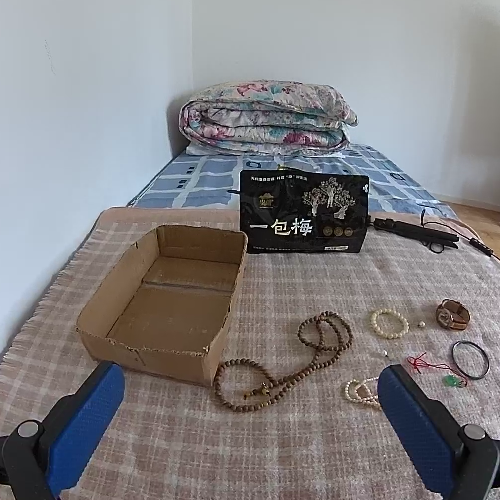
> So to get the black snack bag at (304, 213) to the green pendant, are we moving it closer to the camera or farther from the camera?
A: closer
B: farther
A: closer
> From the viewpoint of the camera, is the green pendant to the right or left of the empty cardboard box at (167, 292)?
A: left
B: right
B: right
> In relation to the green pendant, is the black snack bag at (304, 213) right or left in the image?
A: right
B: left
B: left
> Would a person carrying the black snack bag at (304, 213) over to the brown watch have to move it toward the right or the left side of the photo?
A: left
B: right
B: right
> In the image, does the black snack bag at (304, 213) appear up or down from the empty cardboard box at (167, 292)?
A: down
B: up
B: up
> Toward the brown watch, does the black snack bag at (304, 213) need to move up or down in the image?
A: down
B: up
A: down
